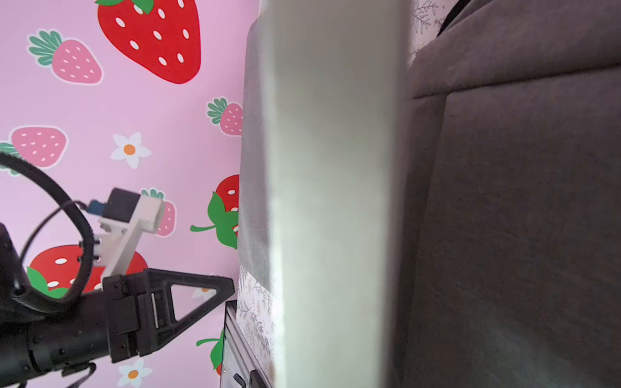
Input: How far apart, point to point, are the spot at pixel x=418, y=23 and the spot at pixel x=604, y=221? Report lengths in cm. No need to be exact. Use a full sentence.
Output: The straight-line distance between the spot at pixel x=418, y=23 and the spot at pixel x=604, y=221 is 22 cm.
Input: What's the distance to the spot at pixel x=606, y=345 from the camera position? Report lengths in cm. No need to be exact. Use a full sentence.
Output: Relative to the camera, the spot at pixel x=606, y=345 sits at a depth of 9 cm.
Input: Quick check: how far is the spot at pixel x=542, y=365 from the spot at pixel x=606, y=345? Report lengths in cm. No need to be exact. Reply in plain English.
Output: Straight-line distance, the spot at pixel x=542, y=365 to the spot at pixel x=606, y=345: 2 cm.
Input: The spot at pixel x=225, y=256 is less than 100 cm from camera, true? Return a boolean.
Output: true
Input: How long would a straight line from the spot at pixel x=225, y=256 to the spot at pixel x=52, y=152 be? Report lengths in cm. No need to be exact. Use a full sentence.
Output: The real-world distance between the spot at pixel x=225, y=256 and the spot at pixel x=52, y=152 is approximately 35 cm.
